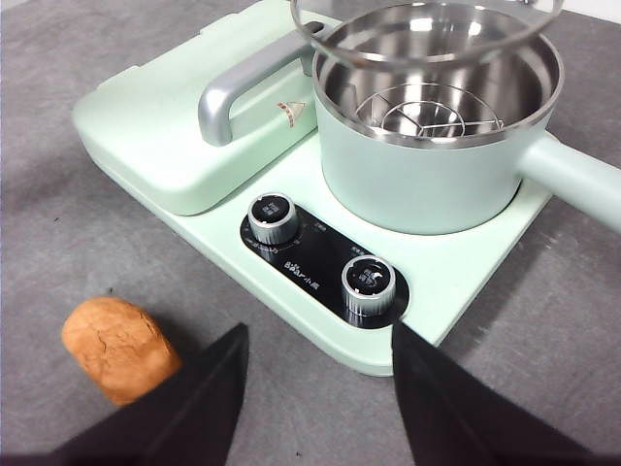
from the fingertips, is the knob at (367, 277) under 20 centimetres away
Yes
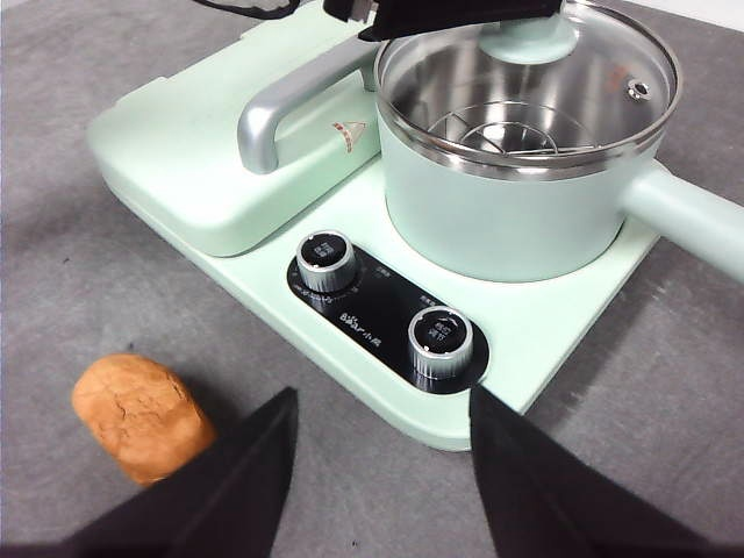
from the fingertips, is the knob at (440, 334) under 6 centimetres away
No
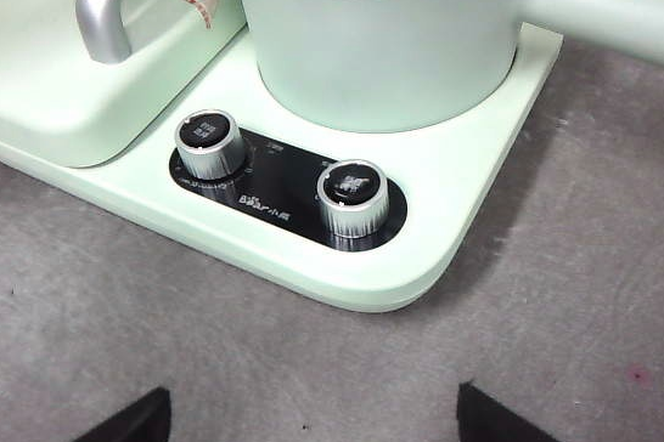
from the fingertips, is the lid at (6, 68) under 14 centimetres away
No
